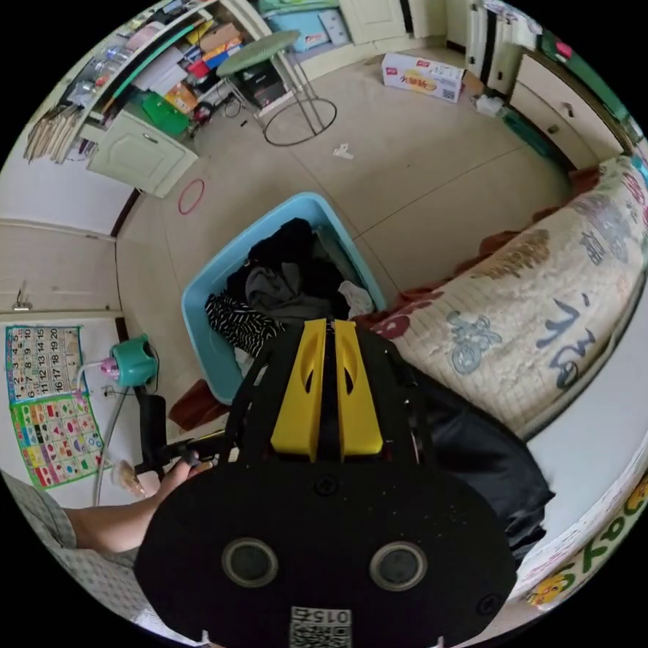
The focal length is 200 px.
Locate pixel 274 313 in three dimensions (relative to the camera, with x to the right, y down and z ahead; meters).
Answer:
(-0.139, -0.029, 0.561)

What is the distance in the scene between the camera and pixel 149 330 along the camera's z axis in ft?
3.713

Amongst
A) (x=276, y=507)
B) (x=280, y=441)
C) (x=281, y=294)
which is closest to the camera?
(x=276, y=507)

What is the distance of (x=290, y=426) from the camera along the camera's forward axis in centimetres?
6.4

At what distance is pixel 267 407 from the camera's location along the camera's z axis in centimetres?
7.0

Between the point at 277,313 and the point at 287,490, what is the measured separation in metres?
0.536

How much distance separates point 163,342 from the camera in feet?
3.532

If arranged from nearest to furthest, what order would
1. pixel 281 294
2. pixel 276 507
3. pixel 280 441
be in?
pixel 276 507 → pixel 280 441 → pixel 281 294

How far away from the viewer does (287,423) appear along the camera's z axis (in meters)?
0.065

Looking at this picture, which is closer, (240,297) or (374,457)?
(374,457)

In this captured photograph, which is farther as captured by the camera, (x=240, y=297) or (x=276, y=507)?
(x=240, y=297)

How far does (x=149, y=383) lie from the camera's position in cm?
117.0

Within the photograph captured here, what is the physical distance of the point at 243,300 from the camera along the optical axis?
2.015 feet

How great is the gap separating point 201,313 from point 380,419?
76.1cm

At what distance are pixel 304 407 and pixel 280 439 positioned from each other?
1.5 cm

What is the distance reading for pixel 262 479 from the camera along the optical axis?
0.146 feet

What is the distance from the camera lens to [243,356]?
654 mm

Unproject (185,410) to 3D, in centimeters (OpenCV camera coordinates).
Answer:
(-46.5, 28.4, 56.0)

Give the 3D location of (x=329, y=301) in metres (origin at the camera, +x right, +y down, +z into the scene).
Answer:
(0.015, -0.062, 0.553)

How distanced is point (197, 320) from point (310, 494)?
747 mm

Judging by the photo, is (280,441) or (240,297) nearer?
(280,441)

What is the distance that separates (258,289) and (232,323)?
0.180m

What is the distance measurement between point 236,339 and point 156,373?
41.36 inches
